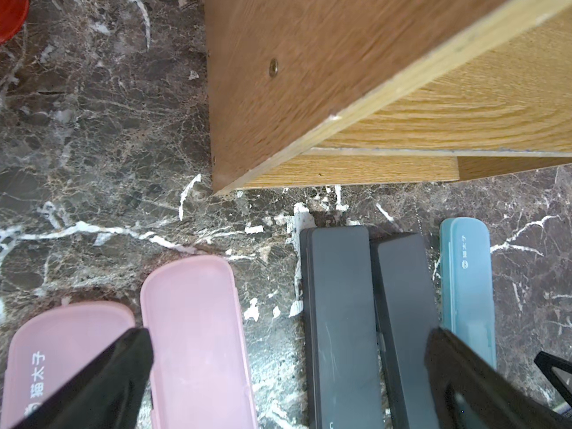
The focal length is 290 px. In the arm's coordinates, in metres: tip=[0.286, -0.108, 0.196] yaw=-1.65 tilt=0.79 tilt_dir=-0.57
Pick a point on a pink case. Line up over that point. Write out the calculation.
Pink case: pixel (201, 391)
Where the gripper would land: (200, 284)
Offset right in the image ~ 0.006 m
Offset up in the image ~ -0.076 m
Image right, in the arm's axes = (cos(yaw), sin(yaw)) = (cos(-1.65), sin(-1.65)) = (-0.079, -0.997)
Image up, in the arm's axes = (-sin(yaw), cos(yaw)) = (0.997, -0.079)
Move = offset right * image right + offset up * image up = 0.006 * (-0.079, -0.997) + (-0.076) * (0.997, -0.079) = (-0.076, 0.000) m
Target = tip + move = (0.286, -0.108) + (-0.076, 0.000) = (0.210, -0.108) m
Length of the move = sqrt((-0.076)**2 + 0.000**2) = 0.076 m
Lined up before the move (within 0.02 m)? 0.076 >= 0.02, so no
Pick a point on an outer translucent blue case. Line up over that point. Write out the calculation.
Outer translucent blue case: pixel (465, 235)
Where the gripper would land: (200, 284)
Offset right in the image ~ 0.324 m
Offset up in the image ~ 0.037 m
Image right, in the arm's axes = (cos(yaw), sin(yaw)) = (cos(-1.65), sin(-1.65)) = (-0.079, -0.997)
Image up, in the arm's axes = (-sin(yaw), cos(yaw)) = (0.997, -0.079)
Move = offset right * image right + offset up * image up = 0.324 * (-0.079, -0.997) + 0.037 * (0.997, -0.079) = (0.011, -0.326) m
Target = tip + move = (0.286, -0.108) + (0.011, -0.326) = (0.297, -0.434) m
Length of the move = sqrt(0.011**2 + (-0.326)**2) = 0.326 m
Lined up before the move (within 0.02 m)? 0.326 >= 0.02, so no
